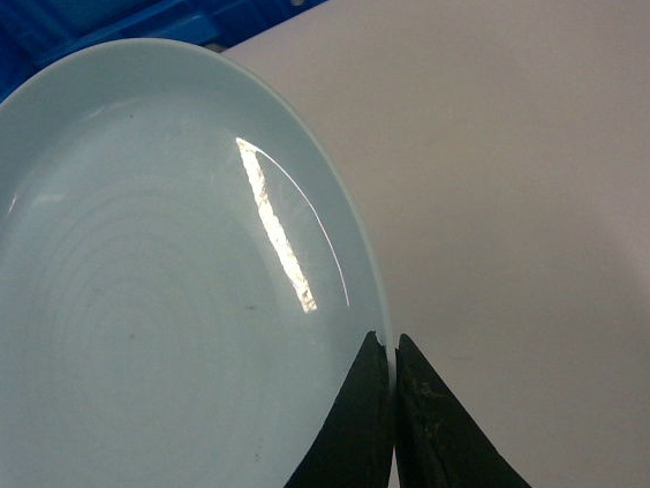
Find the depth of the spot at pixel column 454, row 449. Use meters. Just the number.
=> 0.067
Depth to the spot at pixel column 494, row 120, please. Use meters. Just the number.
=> 0.306
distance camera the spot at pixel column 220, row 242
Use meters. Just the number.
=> 0.130
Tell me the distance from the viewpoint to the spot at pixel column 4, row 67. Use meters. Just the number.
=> 0.496
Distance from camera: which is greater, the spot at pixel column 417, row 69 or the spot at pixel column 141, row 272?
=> spot at pixel column 417, row 69
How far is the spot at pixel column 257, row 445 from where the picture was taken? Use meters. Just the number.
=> 0.121
